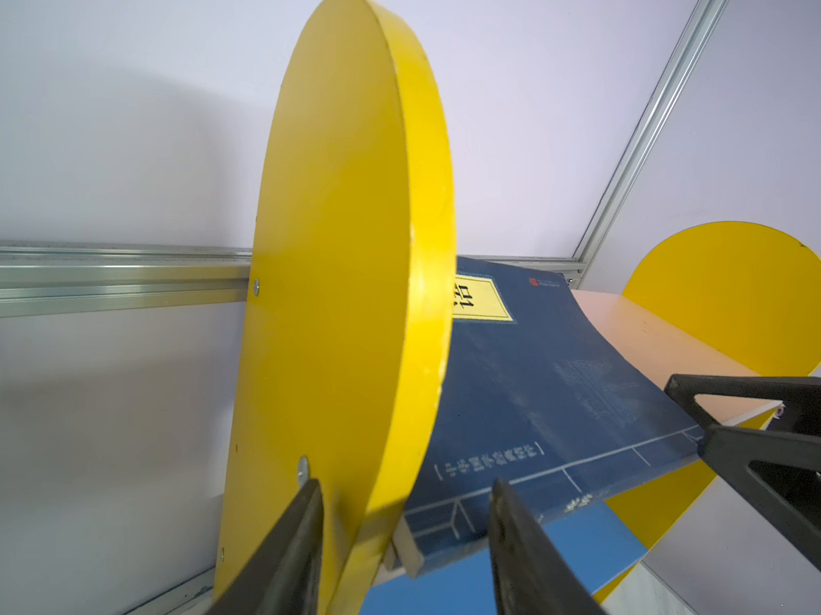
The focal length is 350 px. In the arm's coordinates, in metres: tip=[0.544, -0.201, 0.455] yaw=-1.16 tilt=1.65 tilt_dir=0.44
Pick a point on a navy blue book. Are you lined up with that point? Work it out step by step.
Navy blue book: at (553, 419)
Spot straight below the gripper: (407, 503)
Offset right in the image ≈ 0.064 m
Offset up in the image ≈ 0.050 m
Image right, in the arm's axes = (cos(yaw), sin(yaw)) = (cos(-1.16), sin(-1.16)) = (0.399, -0.917)
Image up, in the arm's axes = (-sin(yaw), cos(yaw)) = (0.917, 0.399)
Move = offset right × image right + offset up × image up = 0.064 × (0.399, -0.917) + 0.050 × (0.917, 0.399) = (0.071, -0.039) m
Goal = tip + move = (0.544, -0.201) + (0.071, -0.039) = (0.615, -0.240) m
Distance to move = √(0.071² + (-0.039)²) = 0.081 m
Lined up (within 0.02 m)? 0.081 ≥ 0.02, so no
